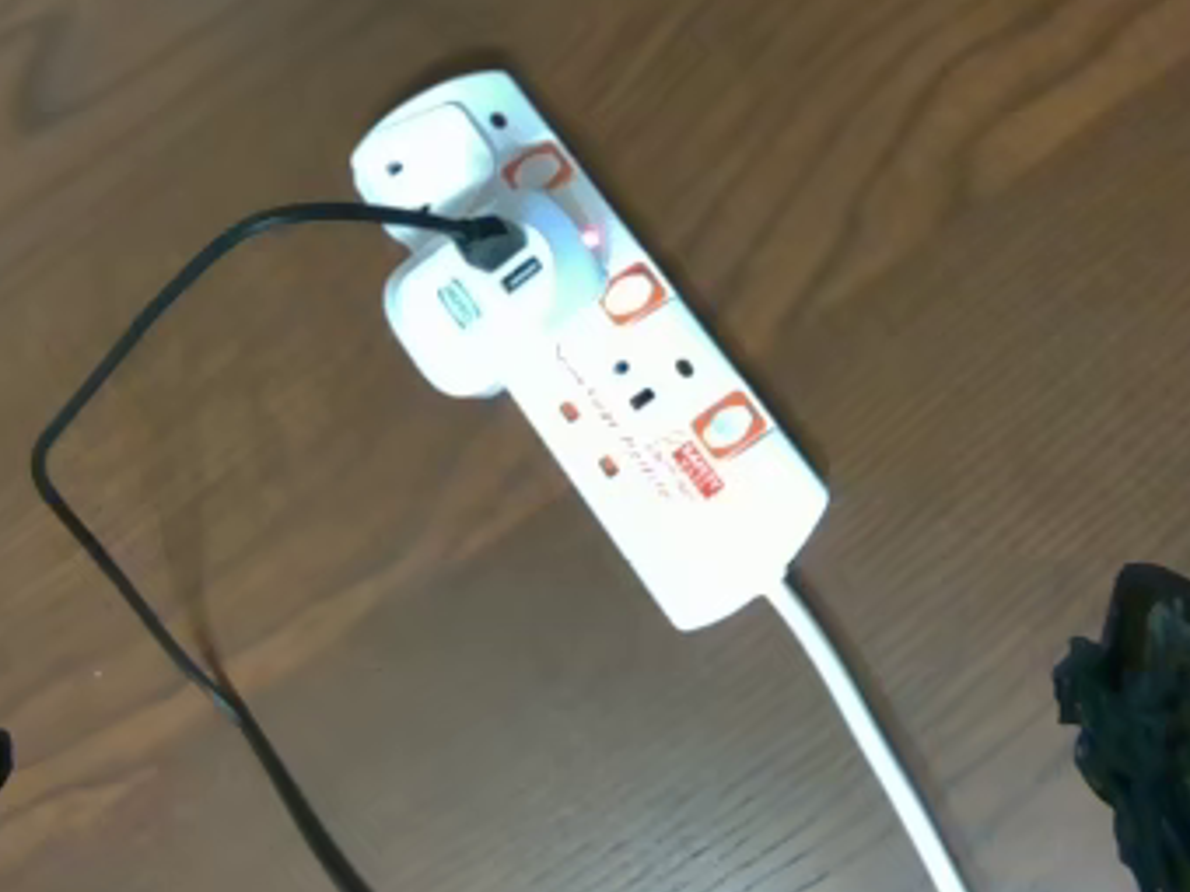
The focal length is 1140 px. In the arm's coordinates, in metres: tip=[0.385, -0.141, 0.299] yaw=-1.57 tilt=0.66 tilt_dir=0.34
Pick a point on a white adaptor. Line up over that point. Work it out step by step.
White adaptor: at (544, 316)
Spot straight below the gripper: (706, 563)
Offset right in the image ≈ -0.046 m
Offset up in the image ≈ 0.076 m
Image right, in the arm's axes = (cos(yaw), sin(yaw)) = (cos(-1.57), sin(-1.57)) = (0.001, -1.000)
Image up, in the arm's axes = (-sin(yaw), cos(yaw)) = (1.000, 0.001)
Move = offset right * image right + offset up * image up = -0.046 * (0.001, -1.000) + 0.076 * (1.000, 0.001) = (0.076, 0.046) m
New position = tip + move = (0.385, -0.141) + (0.076, 0.046) = (0.461, -0.095) m
Length of the move = sqrt(0.076^2 + 0.046^2) = 0.089 m
Lined up to begin with (within 0.02 m)? 0.089 >= 0.02, so no
